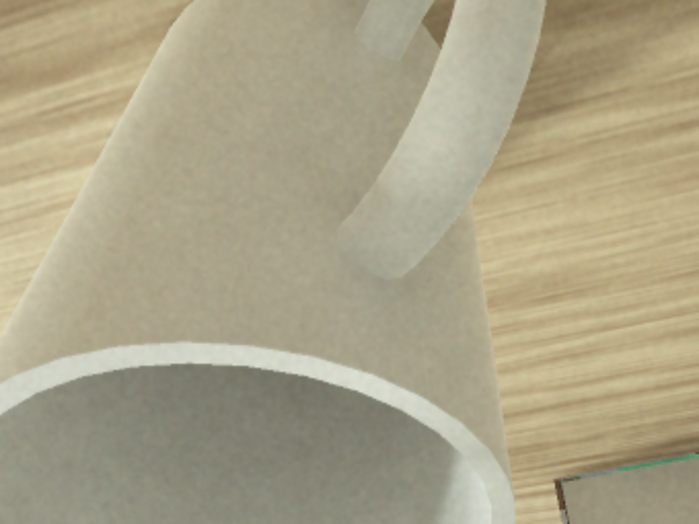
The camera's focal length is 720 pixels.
The distance of the point at [93, 276] from the mug near [280, 286] is about 22 mm.
Seen from the camera, the mug near [280, 286] lies at a depth of 78 mm.
The estimated depth of the point at [525, 231] from the camera is 194 mm.
